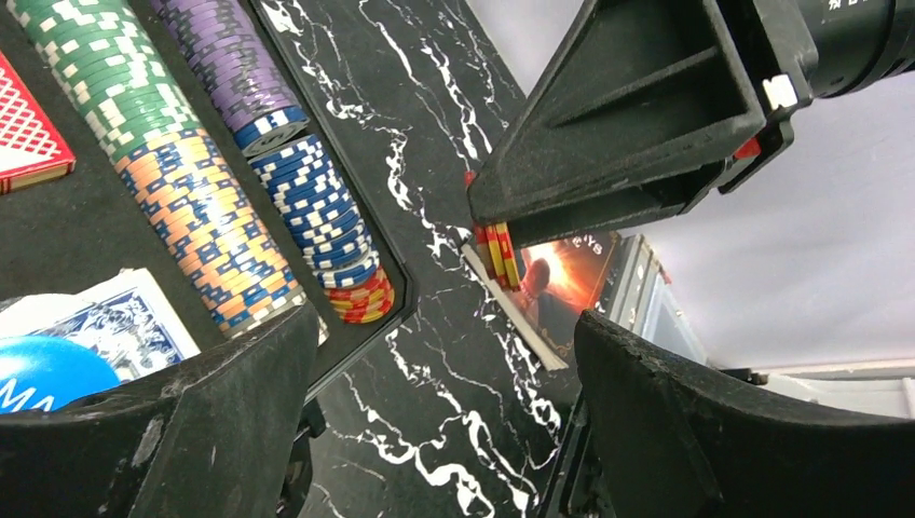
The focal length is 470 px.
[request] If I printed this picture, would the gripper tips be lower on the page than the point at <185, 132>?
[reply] Yes
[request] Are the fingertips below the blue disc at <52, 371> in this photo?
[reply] No
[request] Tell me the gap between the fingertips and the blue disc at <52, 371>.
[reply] Around 116 millimetres
